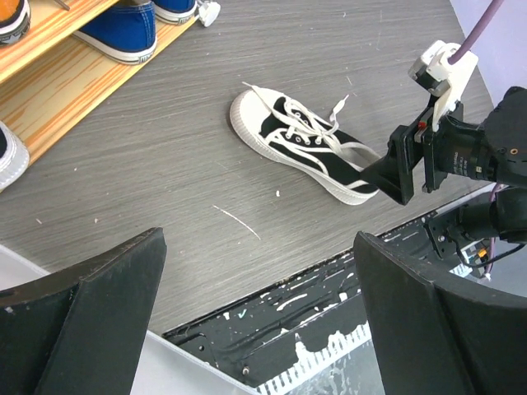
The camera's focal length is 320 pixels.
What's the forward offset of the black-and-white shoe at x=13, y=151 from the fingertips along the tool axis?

0.153 meters

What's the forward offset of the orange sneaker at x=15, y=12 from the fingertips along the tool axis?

0.162 meters

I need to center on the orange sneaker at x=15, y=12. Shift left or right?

Left

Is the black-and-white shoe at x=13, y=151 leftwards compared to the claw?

Yep

